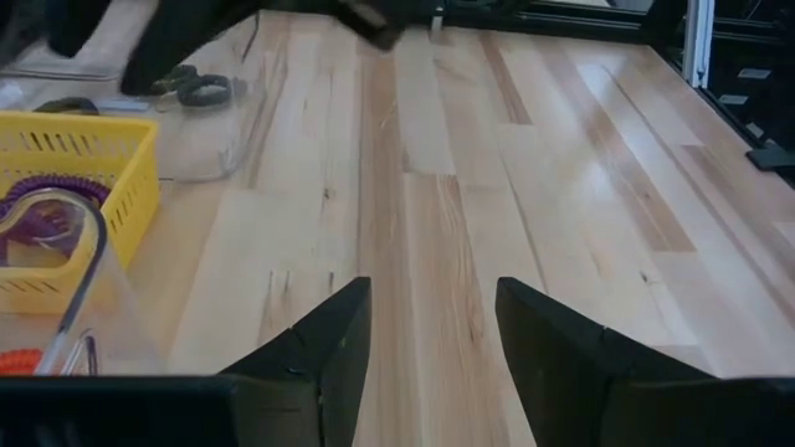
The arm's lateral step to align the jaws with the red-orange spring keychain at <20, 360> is 20 cm left.
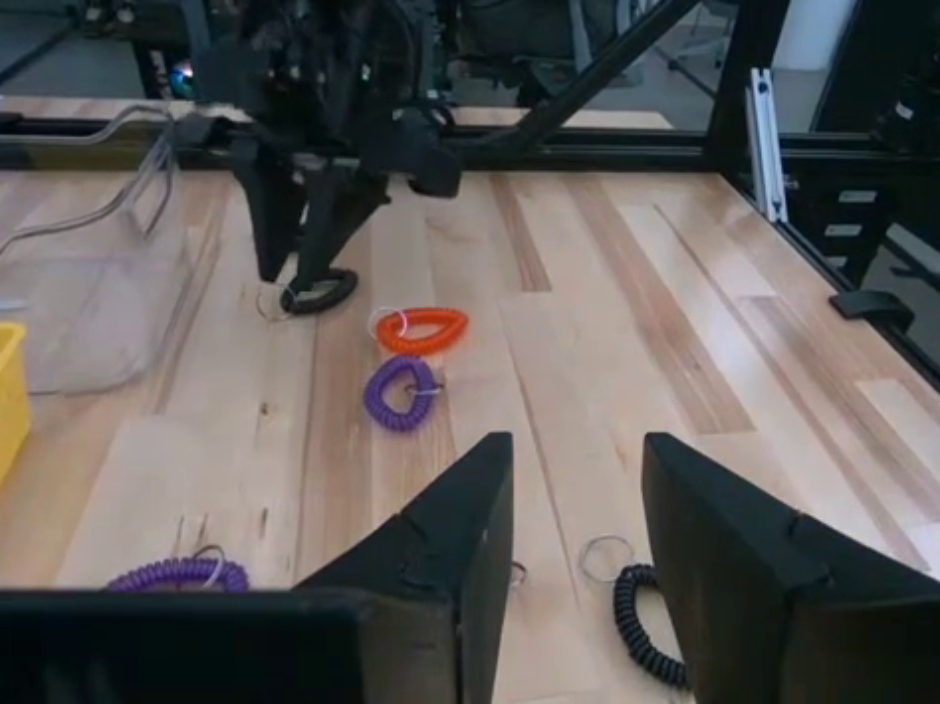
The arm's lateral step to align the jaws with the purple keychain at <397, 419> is 8 cm left.
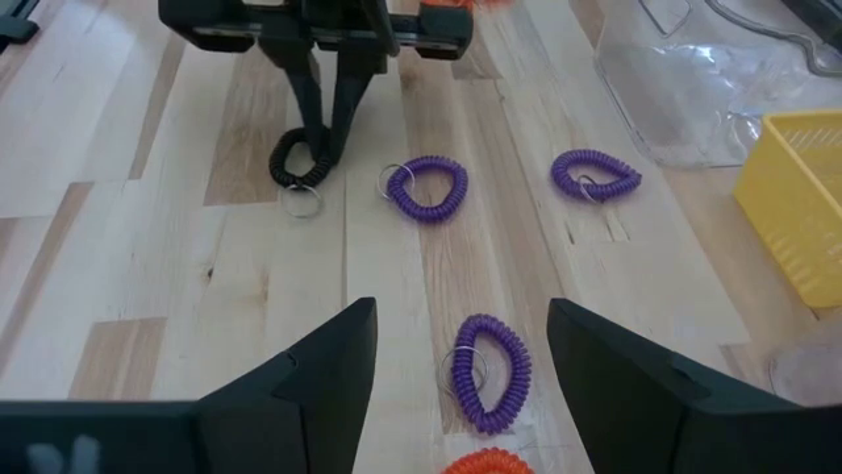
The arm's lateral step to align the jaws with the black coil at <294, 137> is 10 cm left.
